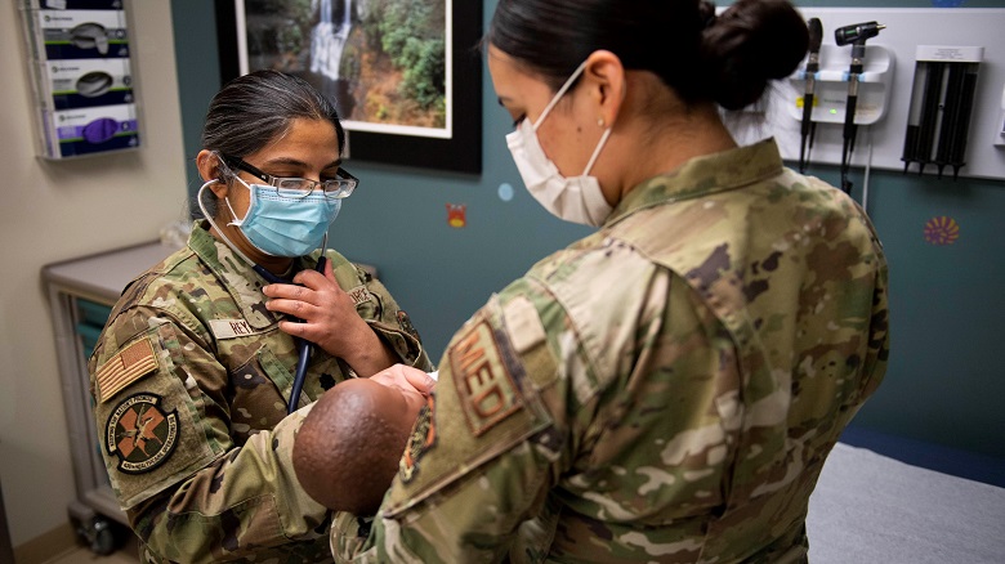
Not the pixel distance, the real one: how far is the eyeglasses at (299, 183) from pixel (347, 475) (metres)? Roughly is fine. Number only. 0.5
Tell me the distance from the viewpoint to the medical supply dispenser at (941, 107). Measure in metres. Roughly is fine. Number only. 1.8
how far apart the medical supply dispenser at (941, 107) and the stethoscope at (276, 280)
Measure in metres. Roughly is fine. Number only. 1.0
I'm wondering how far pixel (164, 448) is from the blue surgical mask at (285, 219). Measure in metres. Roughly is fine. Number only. 0.3
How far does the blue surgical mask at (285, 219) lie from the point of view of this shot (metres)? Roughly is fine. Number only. 1.5
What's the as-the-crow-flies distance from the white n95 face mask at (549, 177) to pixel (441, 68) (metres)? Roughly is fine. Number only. 1.2
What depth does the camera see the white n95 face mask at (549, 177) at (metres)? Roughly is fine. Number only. 1.2
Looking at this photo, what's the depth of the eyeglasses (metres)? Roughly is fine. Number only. 1.5
